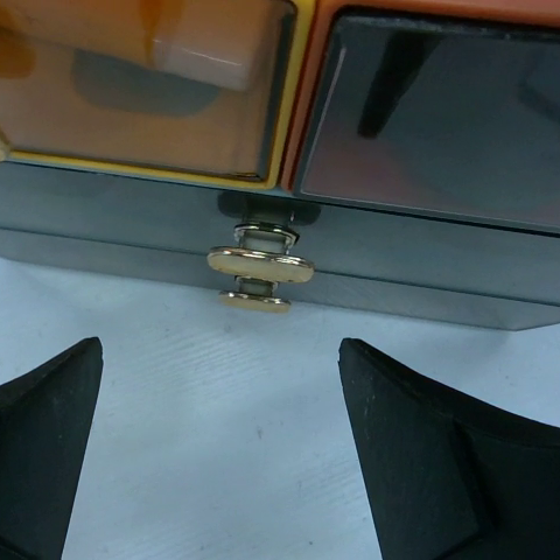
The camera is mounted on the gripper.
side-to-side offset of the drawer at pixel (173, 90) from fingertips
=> It's 9 millimetres to the left.
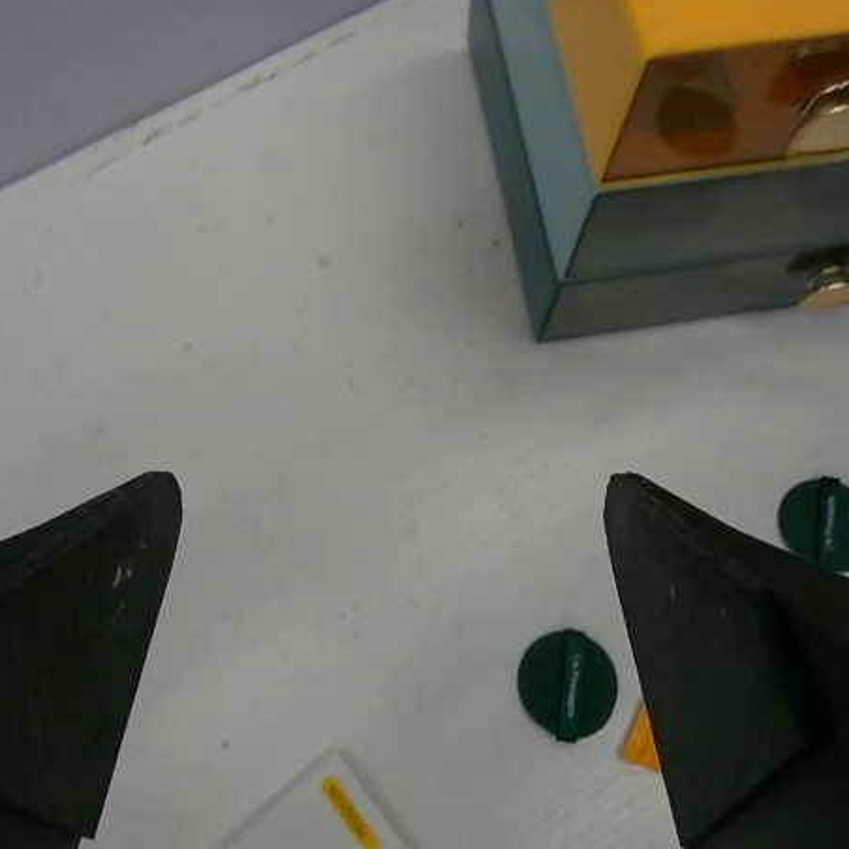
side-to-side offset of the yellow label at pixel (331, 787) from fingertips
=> It's 36 millimetres to the left.
